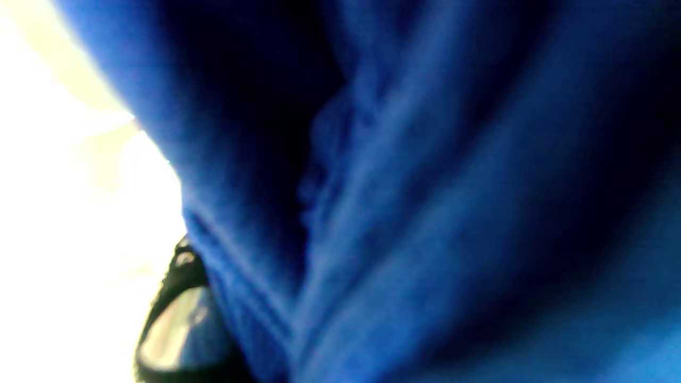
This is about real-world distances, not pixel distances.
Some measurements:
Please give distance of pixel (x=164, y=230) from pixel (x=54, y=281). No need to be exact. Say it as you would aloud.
nine centimetres
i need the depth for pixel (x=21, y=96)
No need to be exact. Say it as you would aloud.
twenty-four centimetres
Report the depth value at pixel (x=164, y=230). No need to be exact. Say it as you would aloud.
twenty-nine centimetres
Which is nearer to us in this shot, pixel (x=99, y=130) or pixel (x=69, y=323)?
pixel (x=69, y=323)
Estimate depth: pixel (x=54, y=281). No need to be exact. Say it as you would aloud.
twenty-five centimetres
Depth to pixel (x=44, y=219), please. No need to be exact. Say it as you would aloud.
twenty-six centimetres
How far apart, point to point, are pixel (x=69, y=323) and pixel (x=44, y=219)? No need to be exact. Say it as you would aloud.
ten centimetres
